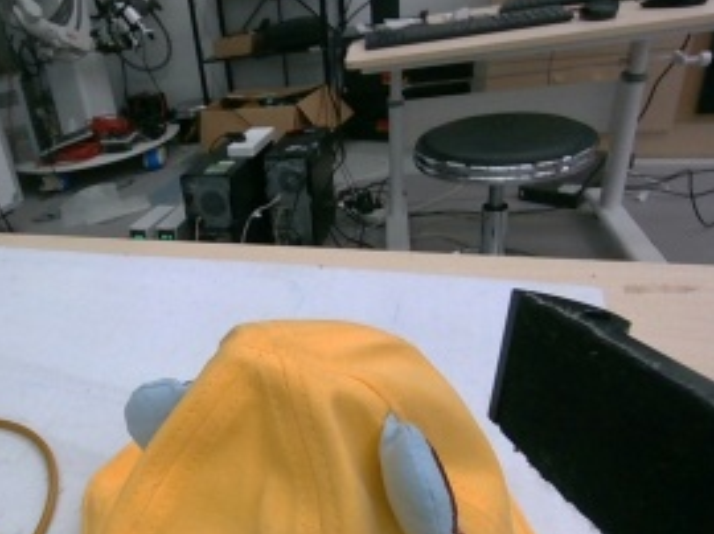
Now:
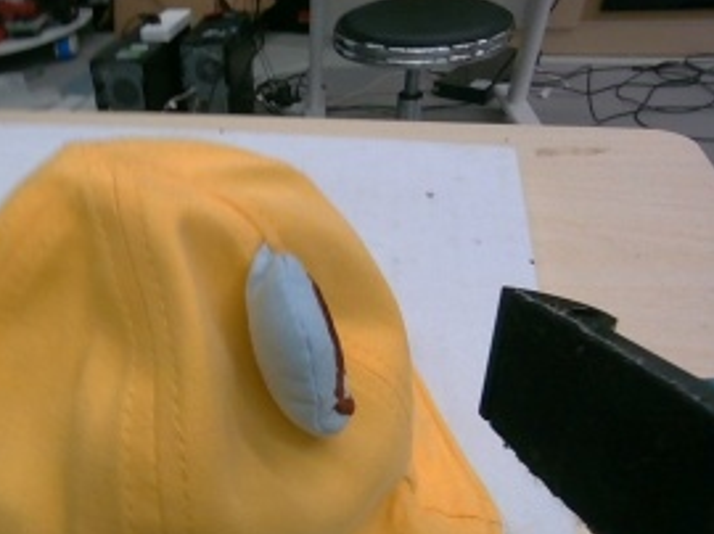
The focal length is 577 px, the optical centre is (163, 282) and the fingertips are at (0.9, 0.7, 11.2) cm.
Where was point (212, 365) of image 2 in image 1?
[360, 506]
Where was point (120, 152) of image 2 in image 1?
[278, 336]
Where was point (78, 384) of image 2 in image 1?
[258, 513]
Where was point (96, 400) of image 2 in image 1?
[274, 526]
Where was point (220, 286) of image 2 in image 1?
[360, 444]
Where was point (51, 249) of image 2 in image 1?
[236, 412]
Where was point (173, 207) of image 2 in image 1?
[327, 389]
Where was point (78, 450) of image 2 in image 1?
out of view
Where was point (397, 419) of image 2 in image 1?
out of view
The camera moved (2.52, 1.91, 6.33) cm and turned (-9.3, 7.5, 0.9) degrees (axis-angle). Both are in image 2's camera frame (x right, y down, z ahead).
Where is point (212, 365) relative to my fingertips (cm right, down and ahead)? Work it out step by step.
Match in image 1: (360, 506)
Lens distortion: small
Without the rotation = (360, 506) rotated by (9.3, -7.5, -0.9) degrees = (274, 396)
Disparity in x = 274 − 212 = 62 px
Pixels from centre = 274 − 163 = 111 px
Depth = (focal length × move right − pixels from centre × move ahead) / disparity = (577 × 2.52 − 111 × 6.33) / 62 = (1454.04 − 702.63) / 62 = 751.41 / 62 = 12.1 cm
Right of the camera = (x − centre x) × depth / focal length = (212 − 163) × 12.1 / 577 = 1.0 cm
Down from the camera = (y − centre y) × depth / focal length = (365 − 282) × 12.1 / 577 = 1.7 cm
Offset = (right, down, depth) − fingertips = (1.0, 1.7, 12.1) − (0.9, 0.7, 11.2) = (0.1, 1.0, 0.9) cm
Would the fingertips close on that exact spot? maybe
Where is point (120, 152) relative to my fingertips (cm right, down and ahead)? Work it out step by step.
Match in image 1: (278, 336)
Lens distortion: small
Without the rotation = (278, 336) rotated by (9.3, -7.5, -0.9) degrees = (201, 241)
Disparity in y = 241 − 152 = 89 px
Pixels from centre = 241 − 282 = -41 px
Depth = (focal length × move down − pixels from centre × move ahead) / disparity = (577 × 1.91 − (-41) × 6.33) / 89 = (1102.07 − (-259.53)) / 89 = 1361.6 / 89 = 15.3 cm
Right of the camera = (x − centre x) × depth / focal length = (120 − 163) × 15.3 / 577 = -1.1 cm
Down from the camera = (y − centre y) × depth / focal length = (152 − 282) × 15.3 / 577 = -3.4 cm
Offset = (right, down, depth) − fingertips = (-1.1, -3.4, 15.3) − (0.9, 0.7, 11.2) = (-2.0, -4.1, 4.1) cm
Would the fingertips close on that exact spot? no
